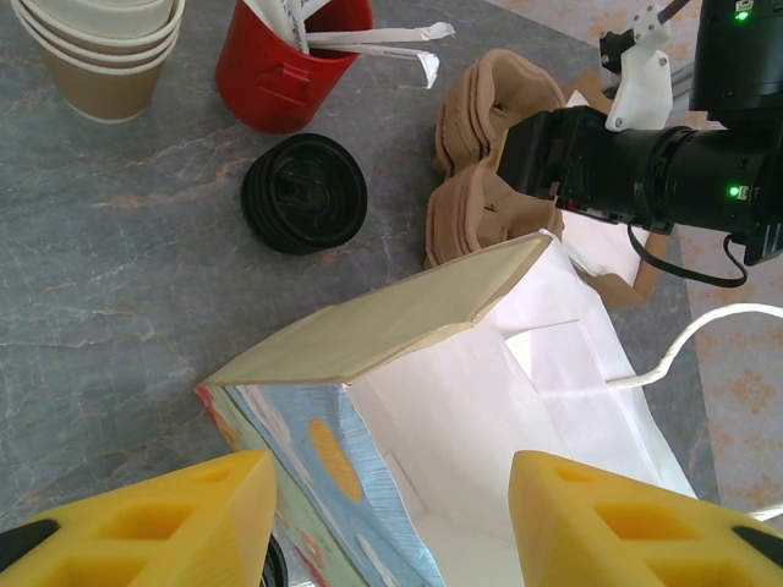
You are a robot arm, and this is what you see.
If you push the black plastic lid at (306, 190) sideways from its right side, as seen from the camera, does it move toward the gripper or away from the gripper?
away from the gripper
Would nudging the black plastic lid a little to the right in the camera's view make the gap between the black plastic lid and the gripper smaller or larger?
smaller
